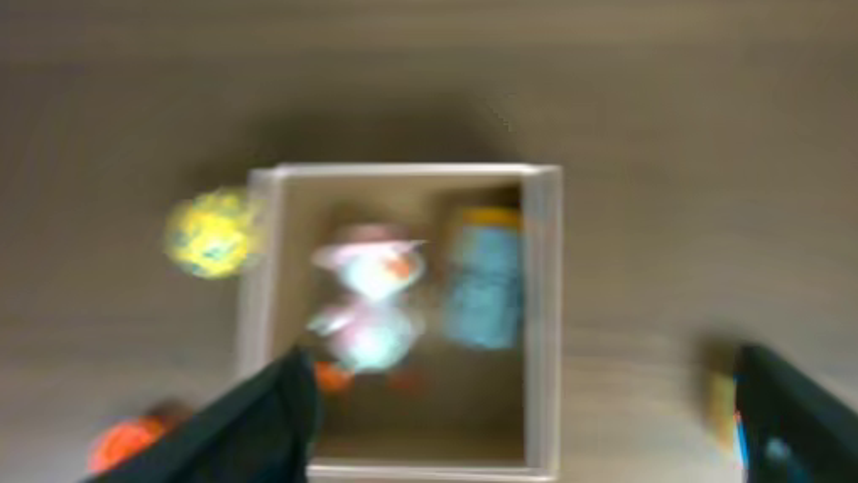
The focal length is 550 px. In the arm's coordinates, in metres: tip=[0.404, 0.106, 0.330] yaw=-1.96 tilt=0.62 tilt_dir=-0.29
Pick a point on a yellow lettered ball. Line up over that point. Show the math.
Yellow lettered ball: pixel (210, 247)
Where the gripper would land: (540, 309)
Offset right in the picture ≈ -0.253 m
Offset up in the picture ≈ 0.039 m
Picture right, in the arm's axes = (cos(yaw), sin(yaw)) = (cos(-1.96), sin(-1.96)) = (-0.379, -0.925)
Picture up, in the arm's axes = (-sin(yaw), cos(yaw)) = (0.925, -0.379)
Move = offset right × picture right + offset up × picture up = -0.253 × (-0.379, -0.925) + 0.039 × (0.925, -0.379) = (0.132, 0.219) m
Target = tip + move = (0.404, 0.106) + (0.132, 0.219) = (0.536, 0.325) m
Distance to move = √(0.132² + 0.219²) = 0.256 m
Lined up before the move (within 0.02 m)? 0.256 ≥ 0.02, so no
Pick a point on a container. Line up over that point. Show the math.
Container: pixel (467, 429)
Where the gripper would land: (540, 309)
Offset right in the picture ≈ -0.055 m
Offset up in the picture ≈ -0.092 m
Picture right, in the arm's axes = (cos(yaw), sin(yaw)) = (cos(-1.96), sin(-1.96)) = (-0.379, -0.925)
Picture up, in the arm's axes = (-sin(yaw), cos(yaw)) = (0.925, -0.379)
Move = offset right × picture right + offset up × picture up = -0.055 × (-0.379, -0.925) + (-0.092) × (0.925, -0.379) = (-0.064, 0.086) m
Target = tip + move = (0.404, 0.106) + (-0.064, 0.086) = (0.340, 0.192) m
Distance to move = √((-0.064)² + 0.086²) = 0.107 m
Lined up before the move (within 0.02 m)? 0.107 ≥ 0.02, so no
